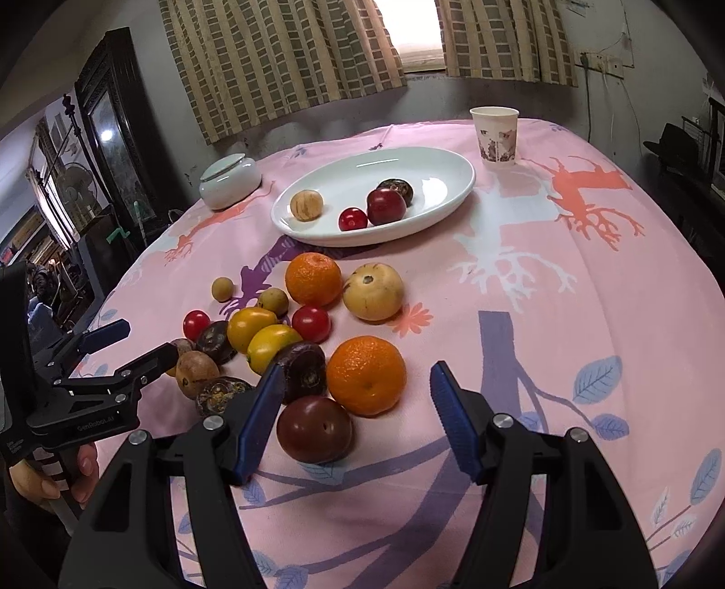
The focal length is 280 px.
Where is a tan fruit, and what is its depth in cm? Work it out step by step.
Pixel: (374, 289)
Edge pixels: (343, 292), (403, 292)
Size in pixels = 403 - 343 = 60 px
True size ≈ 4.4 cm
Distance from the camera = focal length * true size / size in pixels = 280 * 4.4 / 60 = 20.5 cm
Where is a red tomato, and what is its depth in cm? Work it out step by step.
Pixel: (311, 321)
Edge pixels: (292, 318), (330, 329)
Size in pixels = sqrt((330 - 292)^2 + (329 - 318)^2) = 40 px
True size ≈ 3.0 cm
Distance from the camera = focal length * true size / size in pixels = 280 * 3.0 / 40 = 21.0 cm
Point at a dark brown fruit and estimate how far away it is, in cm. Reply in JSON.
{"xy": [313, 426], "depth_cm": 12.8}
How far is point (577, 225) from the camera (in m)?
0.207
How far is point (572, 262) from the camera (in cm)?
18.4
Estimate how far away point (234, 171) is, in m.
0.472
